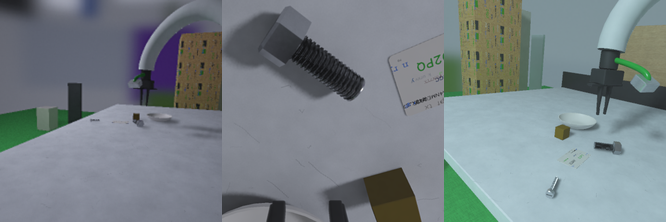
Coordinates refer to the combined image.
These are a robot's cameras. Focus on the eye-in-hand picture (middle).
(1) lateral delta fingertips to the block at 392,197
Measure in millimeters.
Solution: right: 70 millimeters
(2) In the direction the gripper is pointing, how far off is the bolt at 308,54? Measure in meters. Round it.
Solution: 0.07 meters
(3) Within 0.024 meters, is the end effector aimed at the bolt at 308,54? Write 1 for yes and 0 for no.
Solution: 0
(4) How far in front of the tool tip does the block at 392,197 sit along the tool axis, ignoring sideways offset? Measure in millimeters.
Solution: 62 millimeters
